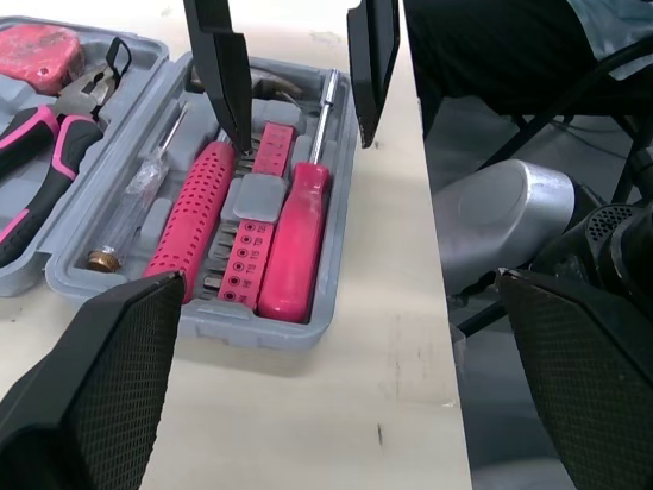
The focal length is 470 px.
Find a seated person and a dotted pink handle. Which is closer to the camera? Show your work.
Seated person: at (546, 20), depth ≈ 85.4 cm
Dotted pink handle: at (195, 217), depth ≈ 21.7 cm
Comparison: 21.7 < 85.4
Closer to the camera: dotted pink handle
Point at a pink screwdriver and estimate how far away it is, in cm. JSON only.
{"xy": [297, 240], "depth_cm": 21.1}
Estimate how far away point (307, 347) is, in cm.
18.8
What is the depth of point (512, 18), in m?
0.86
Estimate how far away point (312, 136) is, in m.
0.28
